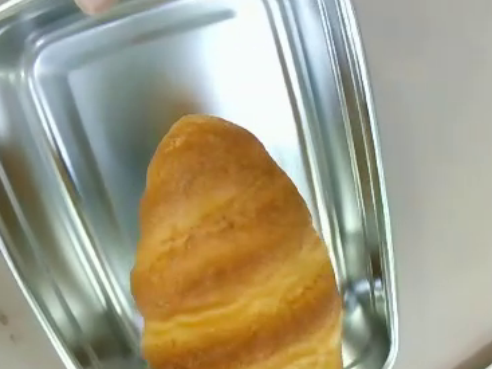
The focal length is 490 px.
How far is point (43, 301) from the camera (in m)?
0.17
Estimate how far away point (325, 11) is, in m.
0.14
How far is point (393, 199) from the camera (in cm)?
21.8
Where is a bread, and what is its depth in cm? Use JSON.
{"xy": [233, 285], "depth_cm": 10.5}
